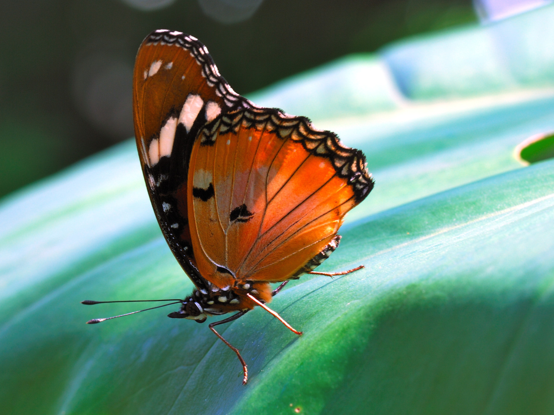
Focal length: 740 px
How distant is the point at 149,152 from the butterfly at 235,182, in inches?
0.5 inches.

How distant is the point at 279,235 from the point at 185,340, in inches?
0.9 inches.

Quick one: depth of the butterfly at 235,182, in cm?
11.3 centimetres.

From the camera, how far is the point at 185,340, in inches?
4.5 inches.

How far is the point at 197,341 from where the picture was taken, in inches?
4.4 inches.

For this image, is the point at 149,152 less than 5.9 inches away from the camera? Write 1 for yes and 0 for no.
1

